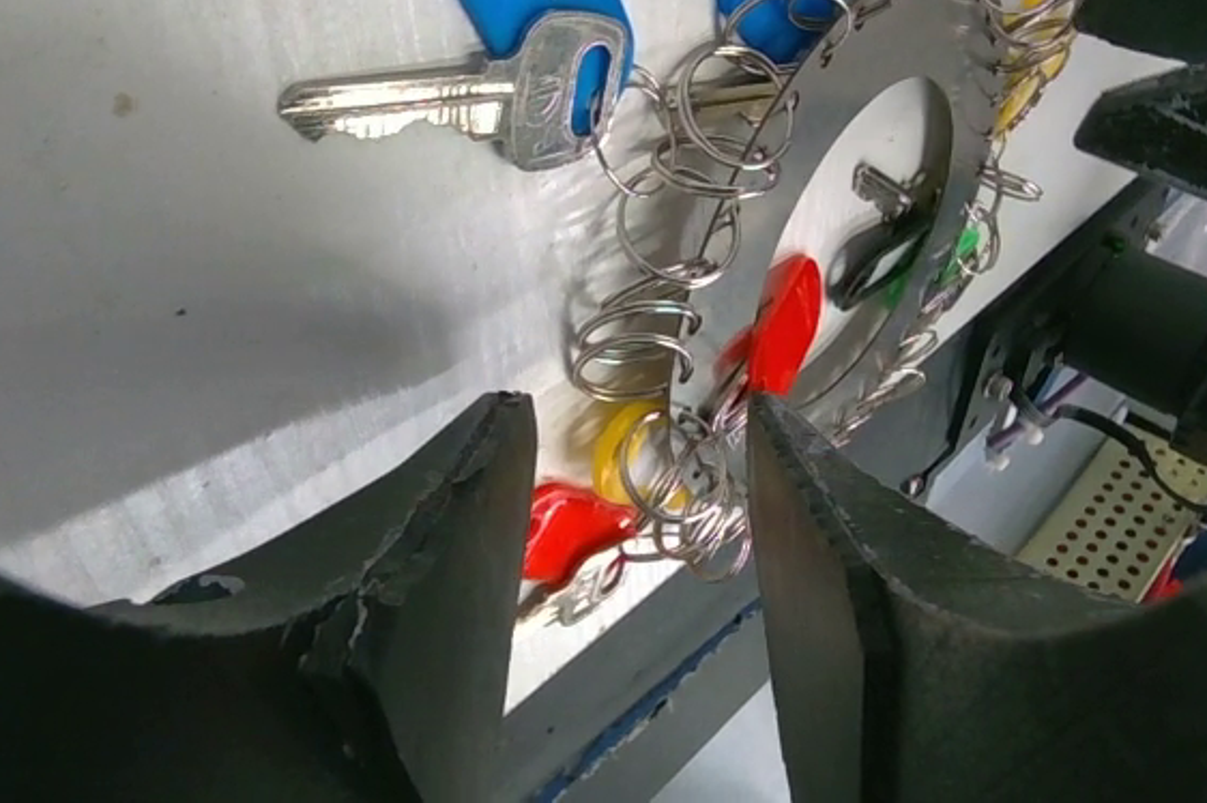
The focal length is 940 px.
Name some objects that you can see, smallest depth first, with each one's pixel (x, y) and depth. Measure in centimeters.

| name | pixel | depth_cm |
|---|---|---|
| silver key | [522, 101] | 14.2 |
| metal key ring | [664, 157] | 17.6 |
| metal key ring | [692, 273] | 18.2 |
| yellow key tag | [626, 430] | 19.5 |
| red key tag | [570, 524] | 20.2 |
| red key tag | [782, 336] | 21.4 |
| silver key | [892, 198] | 24.2 |

